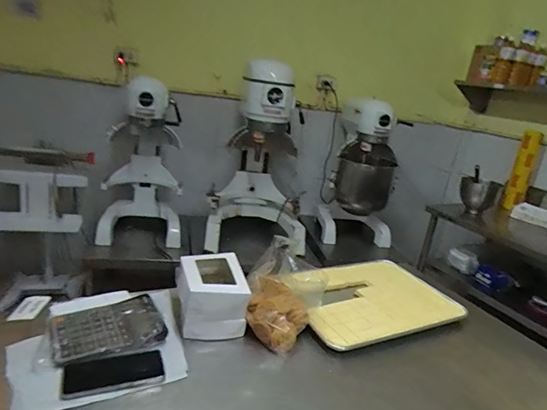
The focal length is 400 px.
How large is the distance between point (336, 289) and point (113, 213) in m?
1.551

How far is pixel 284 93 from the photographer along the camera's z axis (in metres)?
2.021

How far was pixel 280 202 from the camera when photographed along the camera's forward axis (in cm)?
261.1

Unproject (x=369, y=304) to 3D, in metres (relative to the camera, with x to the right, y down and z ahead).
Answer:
(0.257, 0.266, 1.072)

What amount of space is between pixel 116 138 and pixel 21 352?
1.499 meters

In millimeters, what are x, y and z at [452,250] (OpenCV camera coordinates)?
(1047, 265, 2347)

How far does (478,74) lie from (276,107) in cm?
141.8

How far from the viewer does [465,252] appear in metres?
2.302

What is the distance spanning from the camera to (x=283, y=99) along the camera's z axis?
2025 millimetres

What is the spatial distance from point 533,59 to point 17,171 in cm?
285.3

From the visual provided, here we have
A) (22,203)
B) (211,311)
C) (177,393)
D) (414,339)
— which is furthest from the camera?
(22,203)

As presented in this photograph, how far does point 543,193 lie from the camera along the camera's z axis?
241.9 cm

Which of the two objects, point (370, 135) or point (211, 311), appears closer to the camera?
point (211, 311)

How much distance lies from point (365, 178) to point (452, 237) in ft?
2.015

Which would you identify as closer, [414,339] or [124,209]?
[414,339]

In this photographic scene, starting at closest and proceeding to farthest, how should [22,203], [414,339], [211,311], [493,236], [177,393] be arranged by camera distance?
[177,393] → [211,311] → [414,339] → [22,203] → [493,236]

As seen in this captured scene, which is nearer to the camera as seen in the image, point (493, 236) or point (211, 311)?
point (211, 311)

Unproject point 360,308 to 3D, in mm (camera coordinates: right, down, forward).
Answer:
(222, 266, 1029)

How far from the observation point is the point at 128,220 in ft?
7.485

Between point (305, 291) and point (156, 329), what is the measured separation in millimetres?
343

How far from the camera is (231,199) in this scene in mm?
2503

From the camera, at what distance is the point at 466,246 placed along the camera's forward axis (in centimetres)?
231.2

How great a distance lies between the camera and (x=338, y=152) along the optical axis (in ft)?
8.182
